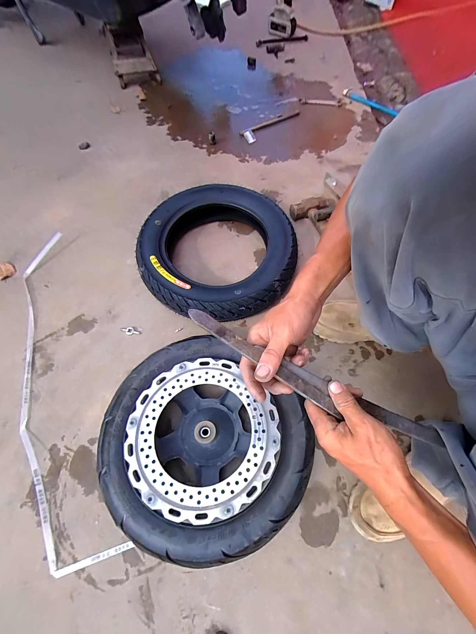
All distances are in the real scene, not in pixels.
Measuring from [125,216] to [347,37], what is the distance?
1276mm

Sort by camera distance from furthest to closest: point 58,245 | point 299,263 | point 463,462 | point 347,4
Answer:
point 347,4, point 58,245, point 299,263, point 463,462

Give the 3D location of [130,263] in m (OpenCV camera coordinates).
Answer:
(-0.284, -0.137, 0.734)

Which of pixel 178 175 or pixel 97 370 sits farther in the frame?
pixel 178 175

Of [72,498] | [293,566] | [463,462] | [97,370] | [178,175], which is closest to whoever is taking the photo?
[463,462]

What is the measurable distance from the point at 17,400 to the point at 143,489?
1.257ft

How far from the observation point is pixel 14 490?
500 millimetres

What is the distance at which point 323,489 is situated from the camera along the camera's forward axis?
45.9 cm

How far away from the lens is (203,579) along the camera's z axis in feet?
1.333

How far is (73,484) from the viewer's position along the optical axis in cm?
49.1

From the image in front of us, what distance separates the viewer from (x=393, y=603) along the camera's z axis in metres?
0.380

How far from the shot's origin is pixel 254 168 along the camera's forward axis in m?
0.863

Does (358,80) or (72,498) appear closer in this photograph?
(72,498)

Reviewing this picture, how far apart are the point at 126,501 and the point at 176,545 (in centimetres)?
10.6

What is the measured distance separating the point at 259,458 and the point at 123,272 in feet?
1.903

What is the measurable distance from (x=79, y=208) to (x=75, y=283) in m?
0.278

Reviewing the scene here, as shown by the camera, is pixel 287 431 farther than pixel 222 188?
No

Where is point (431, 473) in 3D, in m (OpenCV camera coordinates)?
(0.289, 0.235, 0.344)

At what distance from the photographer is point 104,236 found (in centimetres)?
77.6

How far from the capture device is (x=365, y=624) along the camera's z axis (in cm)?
37.3

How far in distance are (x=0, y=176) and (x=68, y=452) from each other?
976 mm

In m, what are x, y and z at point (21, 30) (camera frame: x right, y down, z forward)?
(-1.117, -1.480, 1.570)

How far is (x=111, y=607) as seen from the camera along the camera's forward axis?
0.402m
